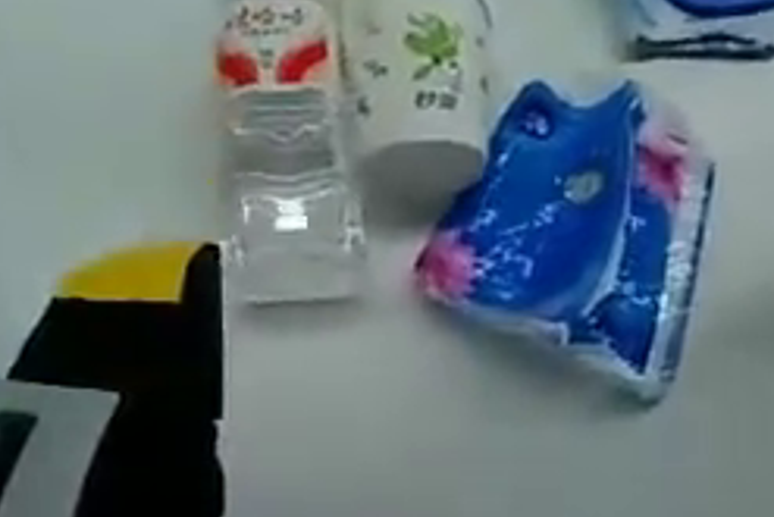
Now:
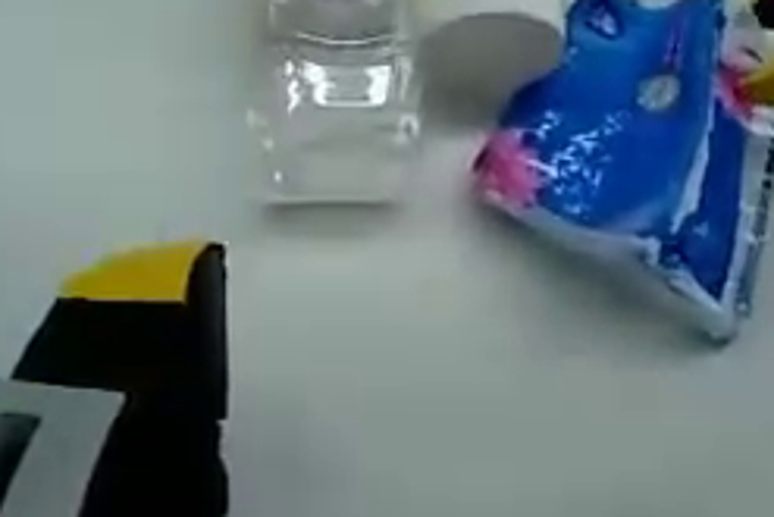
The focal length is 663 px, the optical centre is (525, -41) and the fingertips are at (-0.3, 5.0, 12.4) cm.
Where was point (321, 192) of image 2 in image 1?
[282, 293]
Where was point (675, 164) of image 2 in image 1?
[595, 252]
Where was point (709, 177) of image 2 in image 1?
[628, 260]
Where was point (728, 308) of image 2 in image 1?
[653, 375]
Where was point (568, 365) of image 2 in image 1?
[505, 430]
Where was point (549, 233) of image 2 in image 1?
[483, 320]
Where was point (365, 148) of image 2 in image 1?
[318, 255]
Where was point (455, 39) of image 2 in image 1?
[387, 163]
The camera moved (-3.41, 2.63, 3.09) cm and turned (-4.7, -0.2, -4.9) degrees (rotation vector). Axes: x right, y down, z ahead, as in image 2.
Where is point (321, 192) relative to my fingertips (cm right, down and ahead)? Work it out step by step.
In image 1: (282, 293)
Lens distortion: too large to triangulate
Estimated depth: about 18.7 cm
Right of the camera: about -6.3 cm
Down from the camera: about 7.1 cm
Offset = (right, down, depth) - fingertips = (-6.3, 7.1, 18.7) - (-0.3, 5.0, 12.4) = (-6.0, 2.1, 6.3) cm
Between the fingers? no
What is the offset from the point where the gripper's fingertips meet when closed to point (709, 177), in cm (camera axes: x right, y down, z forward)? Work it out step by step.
In image 1: (628, 260)
Lens distortion: large, but it mostly cancels out here
With the camera's turn undone = (628, 260) rotated by (4.7, 0.2, 4.9) degrees = (604, 204)
Parallax in x = 604 - 709 = -105 px
Pixels from centre = 604 - 525 = 79 px
Depth = (focal length * move right - pixels from centre * move ahead) / parallax = (663 * (-3.41) - 79 * 3.09) / (-105) = (-2260.83 - 244.11) / (-105) = -2504.94 / (-105) = 23.9 cm
Right of the camera: about 7.1 cm
Down from the camera: about 8.4 cm
Offset = (right, down, depth) - fingertips = (7.1, 8.4, 23.9) - (-0.3, 5.0, 12.4) = (7.4, 3.4, 11.5) cm
Between the fingers? no
